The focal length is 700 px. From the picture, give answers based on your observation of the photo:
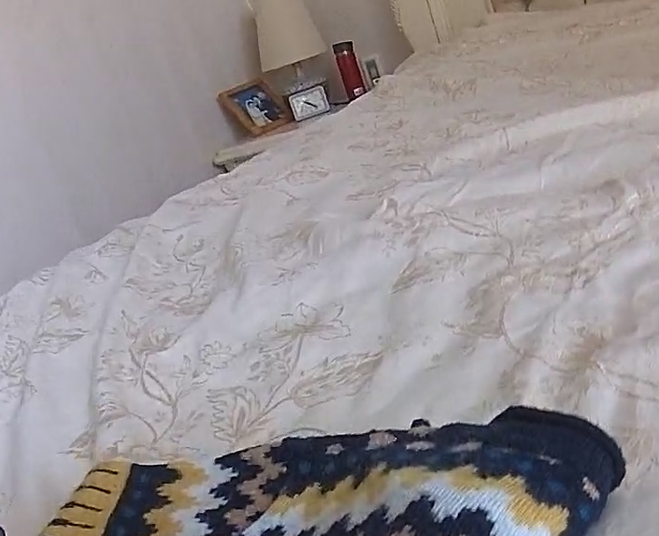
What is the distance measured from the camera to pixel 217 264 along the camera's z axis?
27.44 inches

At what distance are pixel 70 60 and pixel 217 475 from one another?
1638 millimetres

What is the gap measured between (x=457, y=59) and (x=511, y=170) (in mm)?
818

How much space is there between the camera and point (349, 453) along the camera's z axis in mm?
269

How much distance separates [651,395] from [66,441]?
367 mm

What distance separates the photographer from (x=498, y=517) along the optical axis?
0.203 meters

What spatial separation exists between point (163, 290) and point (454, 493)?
0.509 m

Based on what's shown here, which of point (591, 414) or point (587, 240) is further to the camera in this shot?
point (587, 240)

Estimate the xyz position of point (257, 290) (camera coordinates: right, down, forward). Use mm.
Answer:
(-59, 17, 573)

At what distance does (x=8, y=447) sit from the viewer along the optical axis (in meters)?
0.465

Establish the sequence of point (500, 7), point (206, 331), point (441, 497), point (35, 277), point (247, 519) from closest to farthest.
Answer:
point (441, 497) < point (247, 519) < point (206, 331) < point (35, 277) < point (500, 7)

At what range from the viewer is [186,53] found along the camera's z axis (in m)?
1.956

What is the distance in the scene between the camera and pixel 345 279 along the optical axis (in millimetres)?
541

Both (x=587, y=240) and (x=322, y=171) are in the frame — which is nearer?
(x=587, y=240)

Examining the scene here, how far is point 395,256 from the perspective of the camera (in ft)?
1.787

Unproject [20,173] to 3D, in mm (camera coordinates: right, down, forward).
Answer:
(-738, -251, 1554)

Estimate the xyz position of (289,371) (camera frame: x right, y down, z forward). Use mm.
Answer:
(-26, 66, 448)

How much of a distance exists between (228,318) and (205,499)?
0.276m

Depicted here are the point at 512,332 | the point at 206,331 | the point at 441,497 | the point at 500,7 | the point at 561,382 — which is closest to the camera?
the point at 441,497

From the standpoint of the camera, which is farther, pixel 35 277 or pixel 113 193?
pixel 113 193

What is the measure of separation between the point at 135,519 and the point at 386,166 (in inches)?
25.61

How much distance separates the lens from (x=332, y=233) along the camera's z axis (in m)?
0.627

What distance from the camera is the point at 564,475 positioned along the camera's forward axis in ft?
0.734
